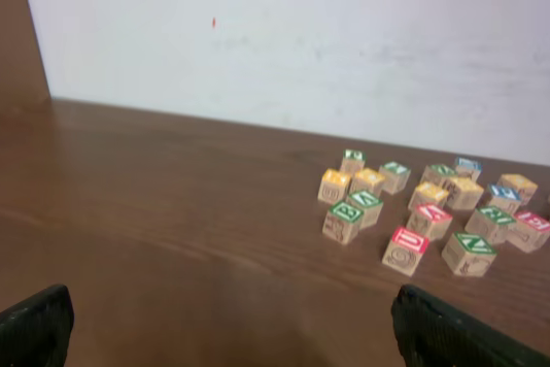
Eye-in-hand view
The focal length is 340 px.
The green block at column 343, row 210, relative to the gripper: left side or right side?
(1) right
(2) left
(1) right
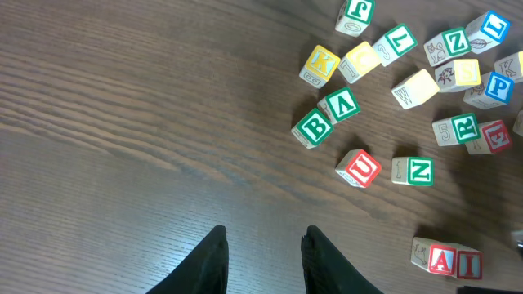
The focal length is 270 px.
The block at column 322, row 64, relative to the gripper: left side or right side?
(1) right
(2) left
(1) right
